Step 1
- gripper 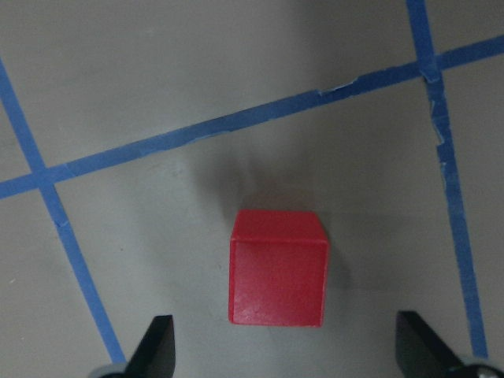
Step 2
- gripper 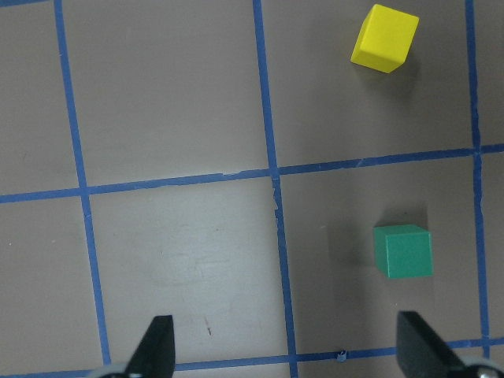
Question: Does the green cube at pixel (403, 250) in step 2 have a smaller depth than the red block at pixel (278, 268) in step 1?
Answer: No.

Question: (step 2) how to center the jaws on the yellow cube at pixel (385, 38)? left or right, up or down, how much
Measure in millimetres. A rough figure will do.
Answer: 123 mm to the right, then 191 mm up.

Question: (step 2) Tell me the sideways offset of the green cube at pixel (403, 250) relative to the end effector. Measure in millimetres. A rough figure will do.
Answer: 149 mm to the right.

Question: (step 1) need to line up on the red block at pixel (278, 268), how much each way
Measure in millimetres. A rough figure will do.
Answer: 0 mm to the left, then 16 mm up.

